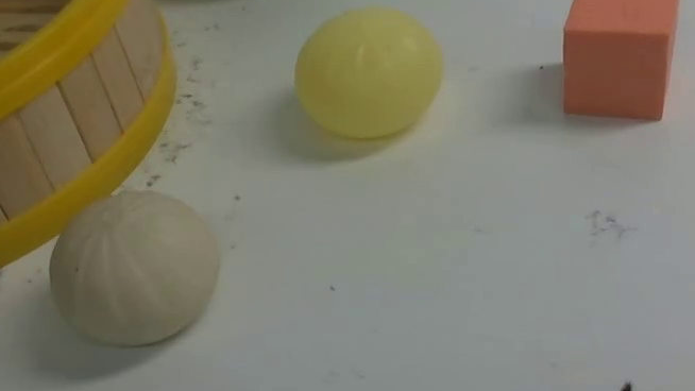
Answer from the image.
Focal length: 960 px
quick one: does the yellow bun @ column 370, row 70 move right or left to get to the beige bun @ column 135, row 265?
left
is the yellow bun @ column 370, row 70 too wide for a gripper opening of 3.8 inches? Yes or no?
no
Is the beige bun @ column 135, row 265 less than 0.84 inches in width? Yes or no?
no
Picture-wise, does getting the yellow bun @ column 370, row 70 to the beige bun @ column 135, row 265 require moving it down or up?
down
